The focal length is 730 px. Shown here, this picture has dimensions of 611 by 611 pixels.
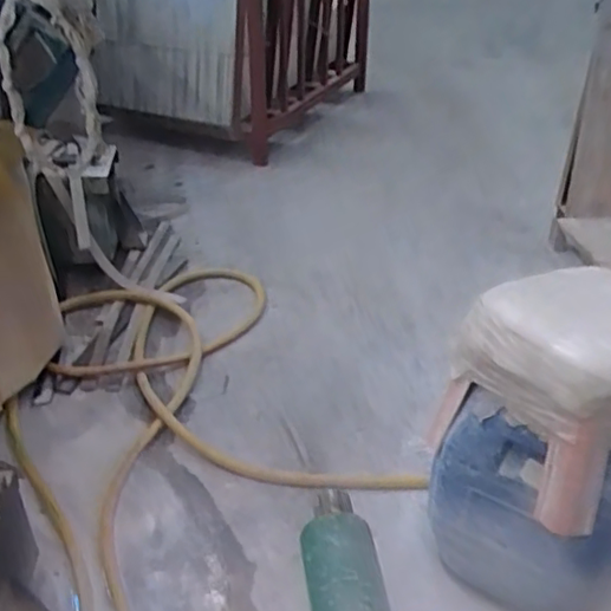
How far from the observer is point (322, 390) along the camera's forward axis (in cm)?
208.3

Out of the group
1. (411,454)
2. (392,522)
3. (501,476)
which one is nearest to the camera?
(501,476)

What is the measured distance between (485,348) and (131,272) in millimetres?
1529

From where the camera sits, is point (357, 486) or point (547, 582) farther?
point (357, 486)

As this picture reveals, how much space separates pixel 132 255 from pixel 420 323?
3.275ft

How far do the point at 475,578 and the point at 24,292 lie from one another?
124.6cm

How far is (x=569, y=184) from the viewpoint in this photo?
2.478 metres

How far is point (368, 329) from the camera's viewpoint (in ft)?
7.534

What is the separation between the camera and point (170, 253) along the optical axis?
2514mm

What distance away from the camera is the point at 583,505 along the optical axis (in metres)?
1.207

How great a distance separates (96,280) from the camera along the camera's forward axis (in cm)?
241.4

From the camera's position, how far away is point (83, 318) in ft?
7.347

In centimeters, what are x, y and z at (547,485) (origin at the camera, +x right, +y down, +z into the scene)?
(41.4, 30.8, 124.8)

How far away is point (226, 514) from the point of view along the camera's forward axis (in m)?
1.722

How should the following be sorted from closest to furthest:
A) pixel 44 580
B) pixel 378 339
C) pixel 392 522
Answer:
pixel 44 580
pixel 392 522
pixel 378 339

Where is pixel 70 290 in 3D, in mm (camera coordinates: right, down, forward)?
(-793, -51, 2432)

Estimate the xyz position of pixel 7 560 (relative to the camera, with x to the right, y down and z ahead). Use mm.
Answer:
(-528, 452, 1244)

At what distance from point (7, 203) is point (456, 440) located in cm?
109.7

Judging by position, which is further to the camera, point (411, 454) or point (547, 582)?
point (411, 454)

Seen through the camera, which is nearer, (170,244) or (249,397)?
(249,397)

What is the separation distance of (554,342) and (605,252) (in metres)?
1.289

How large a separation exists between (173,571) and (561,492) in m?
0.823

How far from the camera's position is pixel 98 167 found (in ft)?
7.163
